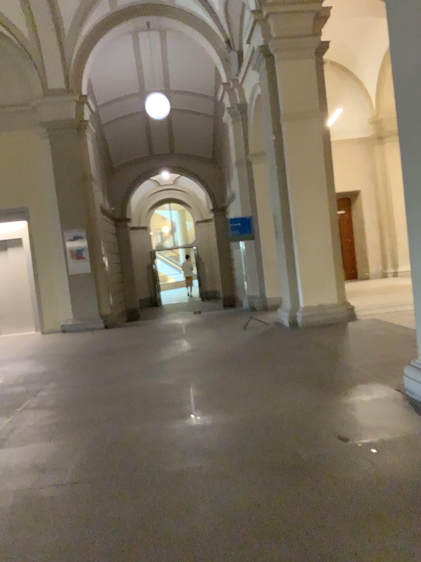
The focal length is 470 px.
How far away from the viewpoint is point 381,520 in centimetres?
202

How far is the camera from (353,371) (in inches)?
168

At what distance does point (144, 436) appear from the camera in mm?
3268

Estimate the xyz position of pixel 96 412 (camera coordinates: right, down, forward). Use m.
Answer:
(-0.96, 1.11, 3.92)

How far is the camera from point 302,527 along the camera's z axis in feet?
6.63

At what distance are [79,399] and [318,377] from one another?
219 centimetres

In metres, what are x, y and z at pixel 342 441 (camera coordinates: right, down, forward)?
(0.79, 0.98, 2.84)

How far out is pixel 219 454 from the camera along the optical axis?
9.36 feet

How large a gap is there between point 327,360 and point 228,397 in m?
1.32

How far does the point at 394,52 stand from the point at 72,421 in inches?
143

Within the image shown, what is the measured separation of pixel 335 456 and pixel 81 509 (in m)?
1.39

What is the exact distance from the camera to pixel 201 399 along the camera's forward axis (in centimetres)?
399

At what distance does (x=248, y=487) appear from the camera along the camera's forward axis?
2.41 meters

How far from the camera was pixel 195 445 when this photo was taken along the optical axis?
303cm

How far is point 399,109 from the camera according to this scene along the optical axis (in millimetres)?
3299

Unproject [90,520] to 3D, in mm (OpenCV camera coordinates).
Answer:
(-586, 1161, 2270)

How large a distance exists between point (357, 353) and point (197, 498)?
298cm
